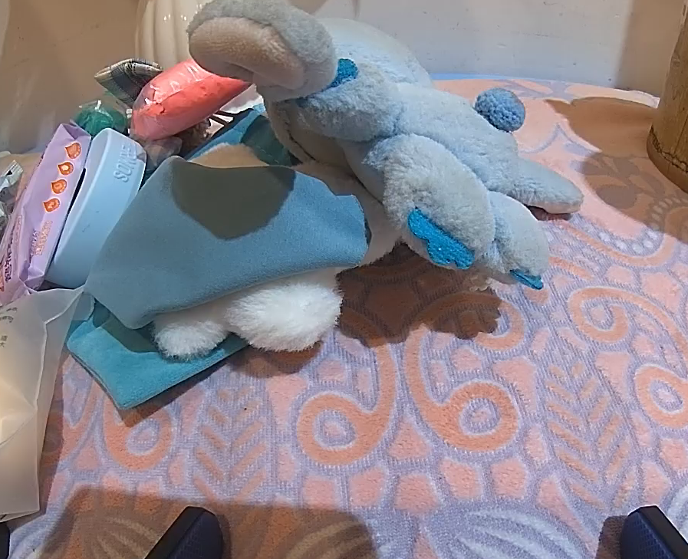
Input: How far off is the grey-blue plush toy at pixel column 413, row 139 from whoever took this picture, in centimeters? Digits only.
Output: 11.3
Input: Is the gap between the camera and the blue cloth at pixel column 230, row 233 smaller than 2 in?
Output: No
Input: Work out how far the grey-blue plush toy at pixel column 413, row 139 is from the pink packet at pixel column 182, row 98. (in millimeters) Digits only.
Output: 100
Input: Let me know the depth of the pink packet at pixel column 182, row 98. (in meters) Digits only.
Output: 0.164
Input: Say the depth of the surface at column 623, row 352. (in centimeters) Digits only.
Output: 12.6
